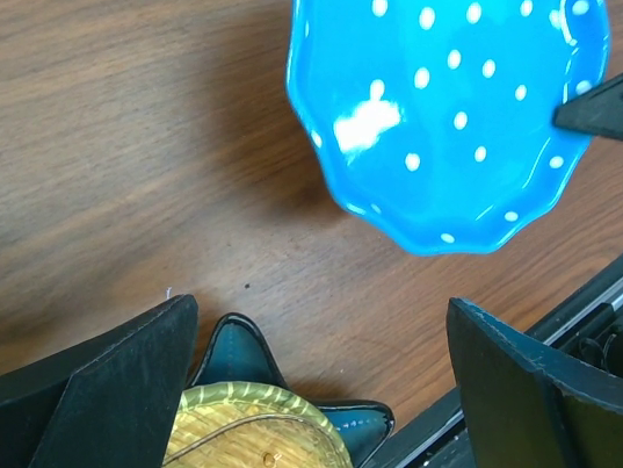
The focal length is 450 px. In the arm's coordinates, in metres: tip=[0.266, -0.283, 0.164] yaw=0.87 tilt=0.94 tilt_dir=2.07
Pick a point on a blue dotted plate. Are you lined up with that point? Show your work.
Blue dotted plate: at (435, 59)
Spot straight below the gripper: (222, 274)
Offset right in the picture ≈ 0.082 m
Offset up in the picture ≈ 0.112 m
Picture right, in the arm's axes = (cos(yaw), sin(yaw)) = (cos(0.87), sin(0.87)) = (0.645, 0.764)
Picture up, in the arm's axes = (-sin(yaw), cos(yaw)) = (-0.764, 0.645)
Move = offset right × picture right + offset up × picture up = 0.082 × (0.645, 0.764) + 0.112 × (-0.764, 0.645) = (-0.033, 0.135) m
New position = tip + move = (0.266, -0.283) + (-0.033, 0.135) = (0.233, -0.148) m
Length of the move = √((-0.033)² + 0.135²) = 0.139 m
Lined up (within 0.02 m)? 0.139 ≥ 0.02, so no
